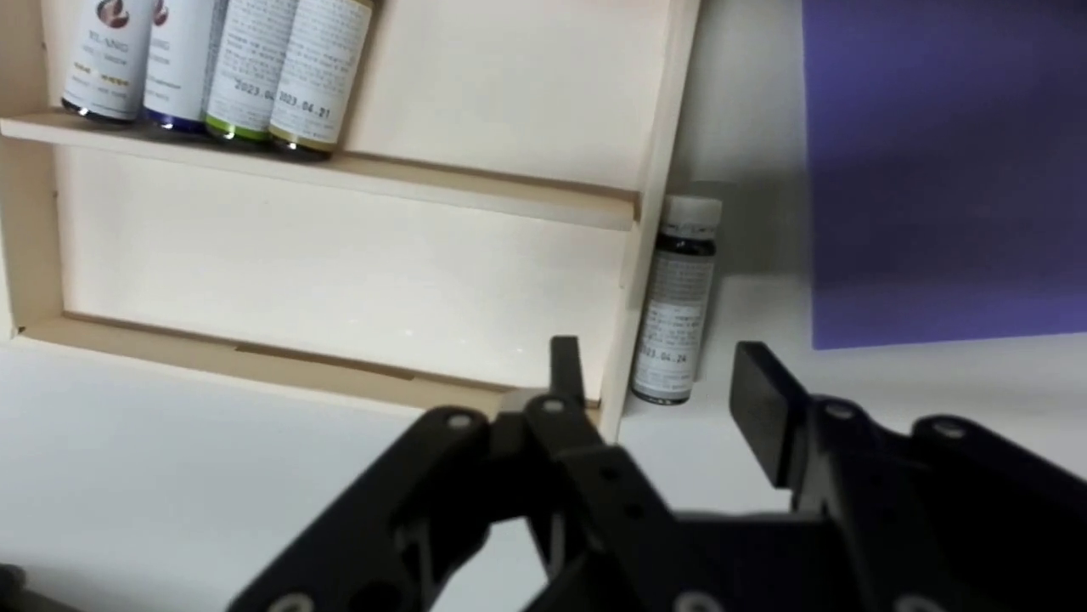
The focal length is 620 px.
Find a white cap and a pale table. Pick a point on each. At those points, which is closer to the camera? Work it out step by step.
White cap: at (692, 213), depth ≈ 22.0 cm
Pale table: at (171, 484), depth ≈ 29.5 cm
Comparison: 22.0 < 29.5
Closer to the camera: white cap
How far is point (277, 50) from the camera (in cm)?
22.2
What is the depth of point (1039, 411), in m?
0.243
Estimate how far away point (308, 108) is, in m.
0.224
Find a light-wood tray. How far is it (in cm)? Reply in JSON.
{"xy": [667, 111], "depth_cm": 20.9}
